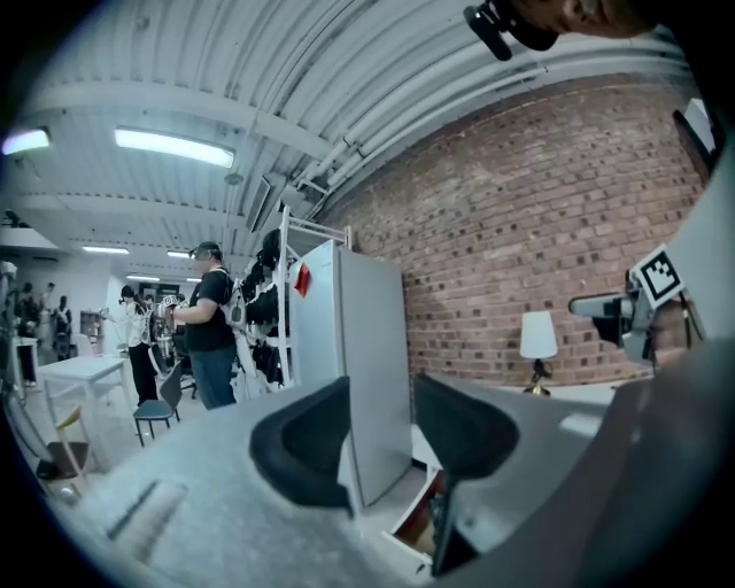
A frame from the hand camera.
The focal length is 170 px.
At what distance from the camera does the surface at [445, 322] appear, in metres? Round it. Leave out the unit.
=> 0.97
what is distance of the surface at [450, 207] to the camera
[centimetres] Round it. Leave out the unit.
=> 97
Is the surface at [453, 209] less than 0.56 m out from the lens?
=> No
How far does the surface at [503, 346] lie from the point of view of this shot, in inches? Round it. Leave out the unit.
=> 29
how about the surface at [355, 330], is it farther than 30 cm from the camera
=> Yes
